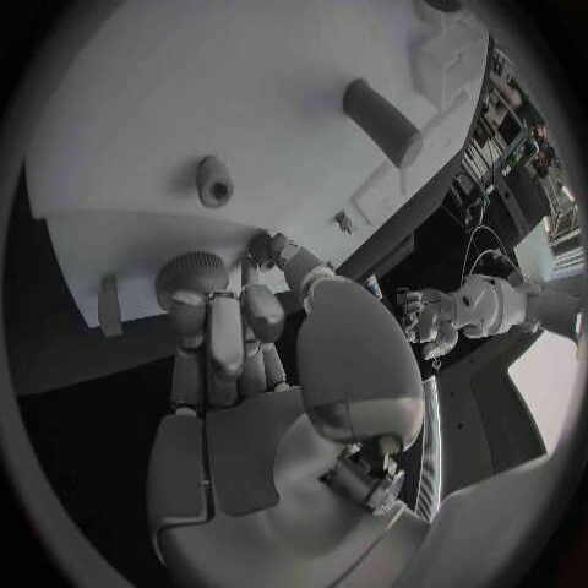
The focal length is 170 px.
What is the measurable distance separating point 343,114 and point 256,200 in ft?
0.200

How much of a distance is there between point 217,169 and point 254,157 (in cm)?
2.4

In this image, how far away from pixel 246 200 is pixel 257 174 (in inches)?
0.56

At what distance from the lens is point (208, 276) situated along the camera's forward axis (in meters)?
0.109

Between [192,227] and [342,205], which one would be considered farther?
[342,205]

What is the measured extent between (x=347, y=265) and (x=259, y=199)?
1.081ft

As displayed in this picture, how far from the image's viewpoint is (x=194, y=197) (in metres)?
0.061

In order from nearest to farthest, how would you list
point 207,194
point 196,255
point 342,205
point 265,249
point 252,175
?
point 207,194, point 252,175, point 196,255, point 265,249, point 342,205

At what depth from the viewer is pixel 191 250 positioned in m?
0.099

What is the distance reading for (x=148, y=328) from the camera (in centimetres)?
14.6

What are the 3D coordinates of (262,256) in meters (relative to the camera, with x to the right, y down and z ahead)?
(-0.021, -0.024, 0.128)

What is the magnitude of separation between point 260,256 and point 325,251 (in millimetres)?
128

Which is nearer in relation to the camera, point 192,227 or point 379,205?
point 192,227

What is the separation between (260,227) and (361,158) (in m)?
0.091

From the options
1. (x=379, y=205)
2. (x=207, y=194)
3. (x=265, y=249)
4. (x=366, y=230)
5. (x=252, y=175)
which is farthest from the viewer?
(x=366, y=230)

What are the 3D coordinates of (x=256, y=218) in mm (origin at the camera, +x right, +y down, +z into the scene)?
(-21, -39, 101)

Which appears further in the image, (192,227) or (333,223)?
(333,223)

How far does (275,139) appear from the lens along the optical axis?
6.2cm

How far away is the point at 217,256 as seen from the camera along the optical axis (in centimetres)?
11.8

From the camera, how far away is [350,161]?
0.102 m

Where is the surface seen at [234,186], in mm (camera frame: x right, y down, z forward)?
(-27, -42, 71)

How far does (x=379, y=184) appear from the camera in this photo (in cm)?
13.8

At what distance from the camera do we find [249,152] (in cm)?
6.1
